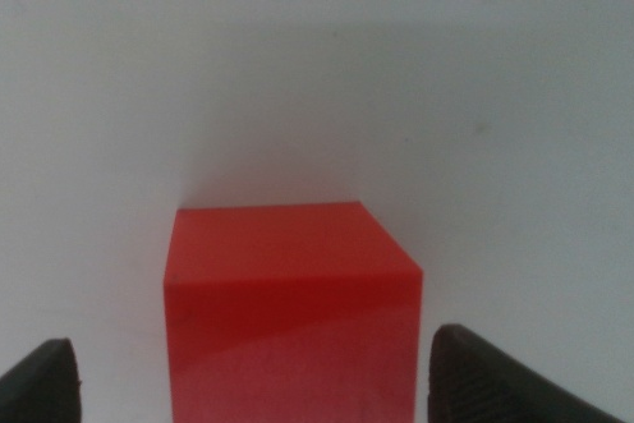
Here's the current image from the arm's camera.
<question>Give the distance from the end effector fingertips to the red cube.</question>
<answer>1.4 cm.</answer>
